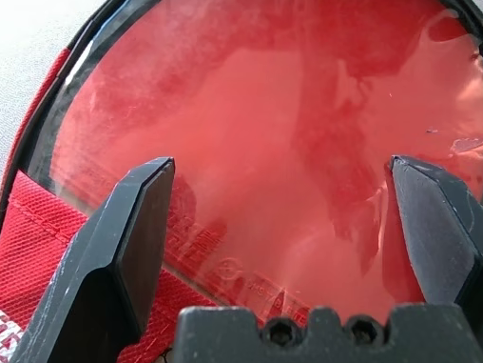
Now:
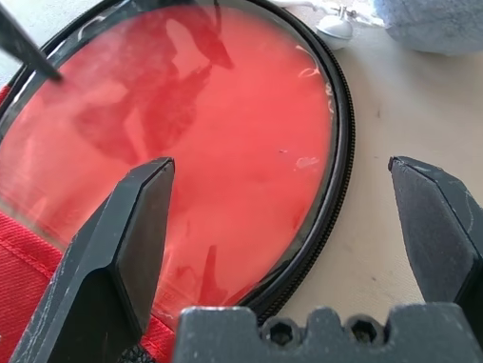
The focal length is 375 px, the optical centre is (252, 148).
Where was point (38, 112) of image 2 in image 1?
[105, 81]
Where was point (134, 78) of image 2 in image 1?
[220, 38]
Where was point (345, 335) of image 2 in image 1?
on the gripper
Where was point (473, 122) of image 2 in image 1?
out of view
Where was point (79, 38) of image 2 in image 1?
out of view
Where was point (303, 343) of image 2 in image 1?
on the gripper
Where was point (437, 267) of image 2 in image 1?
on the gripper
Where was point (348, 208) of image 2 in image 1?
out of view
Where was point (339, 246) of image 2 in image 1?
out of view
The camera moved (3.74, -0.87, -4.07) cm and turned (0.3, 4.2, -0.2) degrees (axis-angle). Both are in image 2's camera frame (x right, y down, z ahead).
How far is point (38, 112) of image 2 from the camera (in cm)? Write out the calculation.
Same point in image 1: (105, 81)
Lens distortion: small
Without the rotation = (105, 81) rotated by (-0.3, -4.2, 0.2) degrees = (73, 80)
Disparity in x = 73 - 38 = 35 px
Pixels from centre = 73 - 252 = -179 px
Depth = (focal length * move right - pixels from centre * move ahead) / disparity = (375 * 3.74 - (-179) * (-4.07)) / 35 = (1402.5 - 728.53) / 35 = 673.97 / 35 = 19.3 cm
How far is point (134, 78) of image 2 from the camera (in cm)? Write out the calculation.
Same point in image 1: (220, 38)
Lens distortion: small
Without the rotation = (220, 38) rotated by (-0.3, -4.2, 0.2) degrees = (193, 39)
Disparity in x = 193 - 134 = 59 px
Pixels from centre = 193 - 252 = -59 px
Depth = (focal length * move right - pixels from centre * move ahead) / disparity = (375 * 3.74 - (-59) * (-4.07)) / 59 = (1402.5 - 240.13) / 59 = 1162.37 / 59 = 19.7 cm
